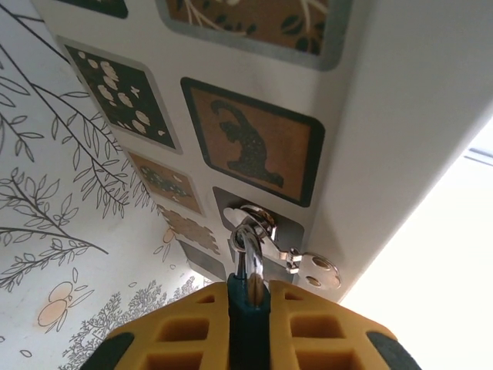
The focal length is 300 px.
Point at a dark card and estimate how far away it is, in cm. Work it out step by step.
Location: (264, 144)
Opposite edges: (193, 124), (318, 165)
Apparent span = sqrt((318 - 193)^2 + (165 - 124)^2) = 132 px
True span ≈ 3.0 cm
Distance from the camera = focal length * true span / apparent span = 300 * 3.0 / 132 = 6.8 cm
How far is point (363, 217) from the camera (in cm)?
6.6
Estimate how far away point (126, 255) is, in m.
0.129
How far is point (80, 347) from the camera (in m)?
0.124
